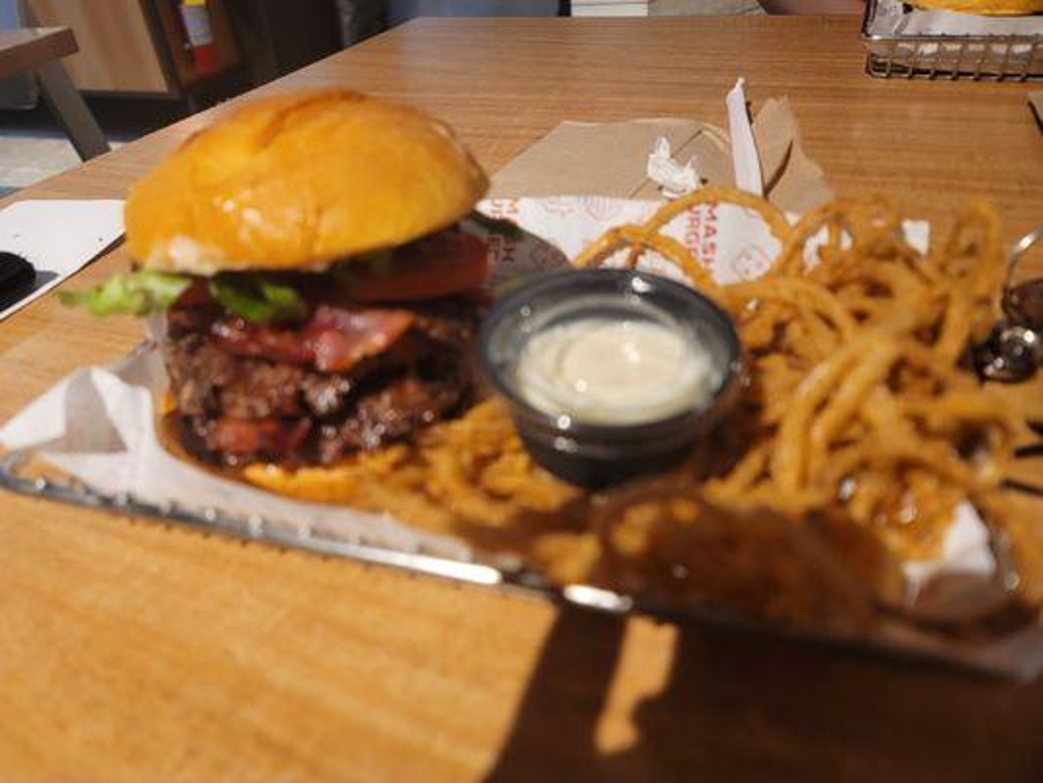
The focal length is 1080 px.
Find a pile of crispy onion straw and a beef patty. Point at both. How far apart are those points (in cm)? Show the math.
Pile of crispy onion straw: at (781, 453), depth ≈ 27.6 cm
Beef patty: at (304, 398), depth ≈ 32.1 cm
Offset across the image ≈ 13.2 cm
Depth offset = 32.1 − 27.6 = 4.5 cm
Distance = √(offset across the image² + depth offset²) = √(13.2² + 4.5²) = 13.9 cm
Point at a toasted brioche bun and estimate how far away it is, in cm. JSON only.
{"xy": [302, 184], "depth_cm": 30.5}
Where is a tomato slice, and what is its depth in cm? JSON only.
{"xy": [423, 271], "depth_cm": 33.2}
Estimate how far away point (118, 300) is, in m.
0.319
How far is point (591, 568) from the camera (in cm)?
25.3
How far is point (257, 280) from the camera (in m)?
0.321
